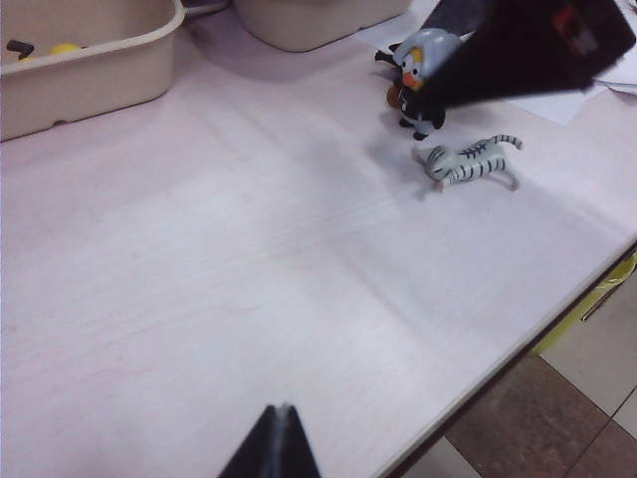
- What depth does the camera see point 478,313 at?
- 20.4 cm.
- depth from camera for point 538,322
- 20.3 cm.
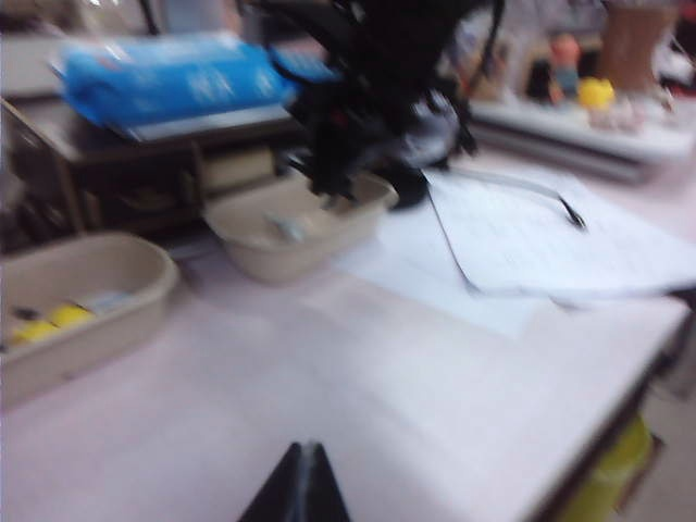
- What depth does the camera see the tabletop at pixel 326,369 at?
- 34.3 cm.
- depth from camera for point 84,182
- 37.8 cm.
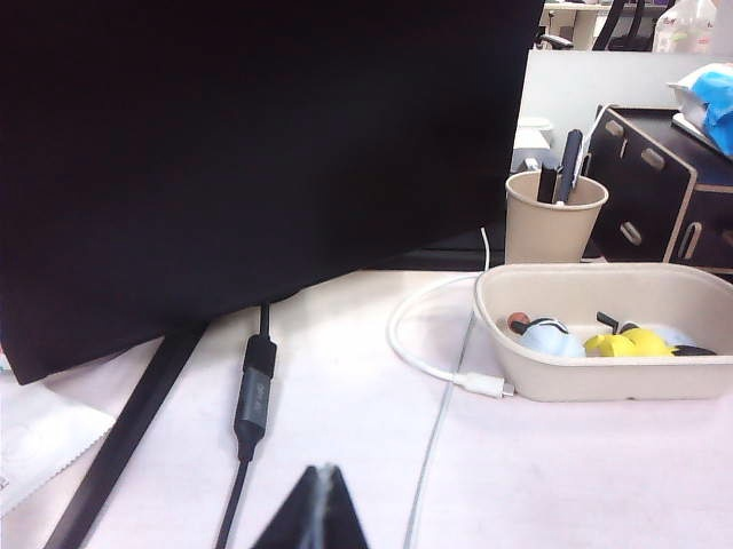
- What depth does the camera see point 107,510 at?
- 26.6 cm.
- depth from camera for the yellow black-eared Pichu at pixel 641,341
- 34.5 cm.
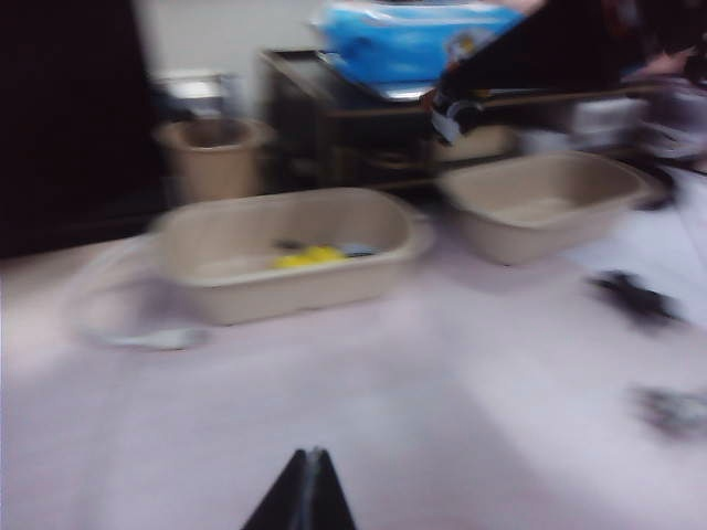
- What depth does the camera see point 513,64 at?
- 23.8 cm.
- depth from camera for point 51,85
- 31.5 cm.
